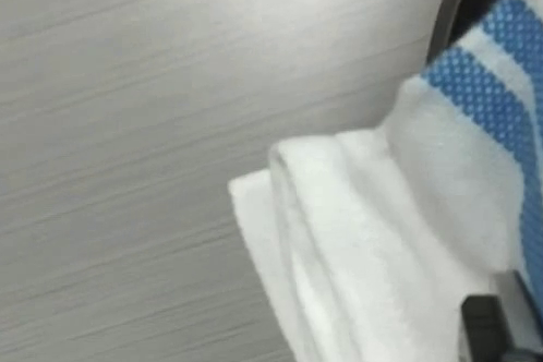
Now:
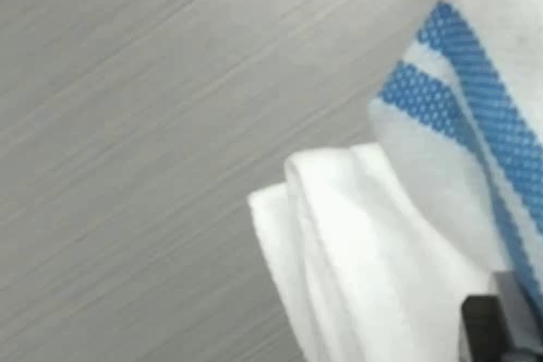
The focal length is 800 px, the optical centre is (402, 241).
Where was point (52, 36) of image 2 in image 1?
out of view
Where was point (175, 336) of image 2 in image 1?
out of view
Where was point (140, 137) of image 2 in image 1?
out of view
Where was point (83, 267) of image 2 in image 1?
out of view
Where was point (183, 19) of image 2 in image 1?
out of view
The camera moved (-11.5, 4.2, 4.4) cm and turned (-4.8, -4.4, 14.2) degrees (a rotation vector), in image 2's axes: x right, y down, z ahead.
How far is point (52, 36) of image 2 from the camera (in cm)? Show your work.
Match in image 1: out of view, so can't triangulate
Depth ≈ 32.0 cm
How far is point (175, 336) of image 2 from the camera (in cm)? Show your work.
Match in image 1: out of view, so can't triangulate
Depth ≈ 33.1 cm
